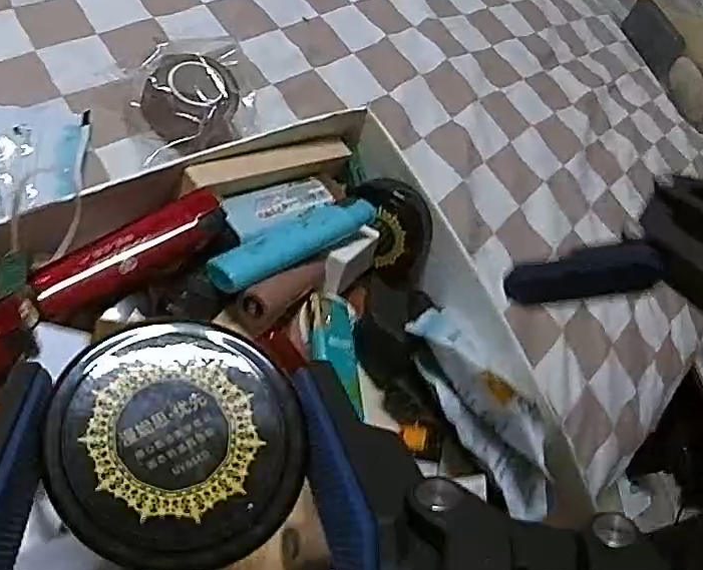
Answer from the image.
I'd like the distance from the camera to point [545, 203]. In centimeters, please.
41.7cm
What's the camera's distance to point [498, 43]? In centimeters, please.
49.0cm
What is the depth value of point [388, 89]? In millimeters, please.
396mm
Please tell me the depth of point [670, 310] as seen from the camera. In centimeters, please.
44.1cm
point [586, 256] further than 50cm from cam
No
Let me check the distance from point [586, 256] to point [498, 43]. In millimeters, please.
354mm
